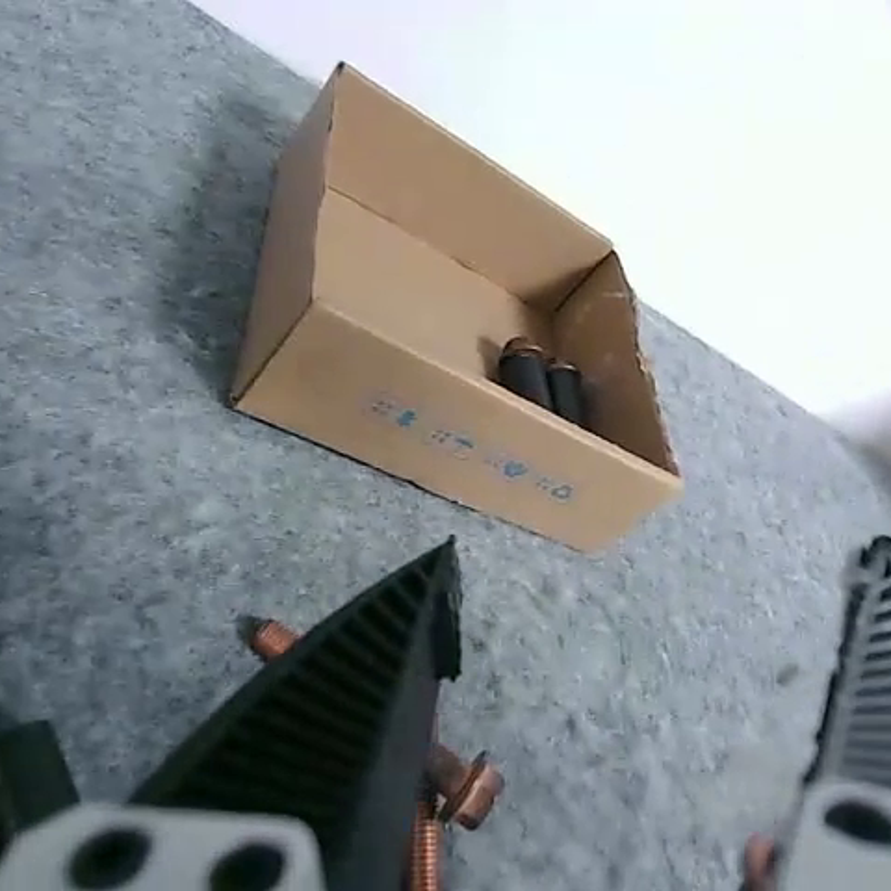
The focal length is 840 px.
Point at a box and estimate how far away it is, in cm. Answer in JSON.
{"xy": [450, 381], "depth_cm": 25.1}
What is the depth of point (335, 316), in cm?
22.9
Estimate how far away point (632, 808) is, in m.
0.26
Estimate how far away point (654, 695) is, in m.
0.30
